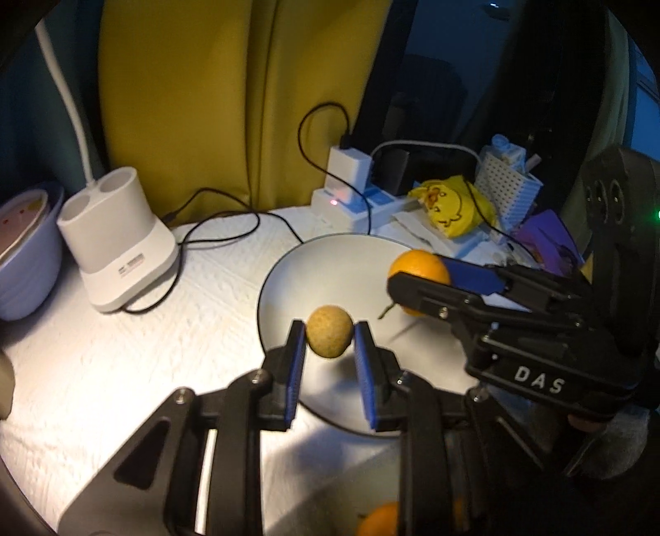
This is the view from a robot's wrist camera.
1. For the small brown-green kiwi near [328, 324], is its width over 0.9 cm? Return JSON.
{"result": true}
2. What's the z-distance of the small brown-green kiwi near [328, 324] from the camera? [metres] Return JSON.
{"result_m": 0.111}
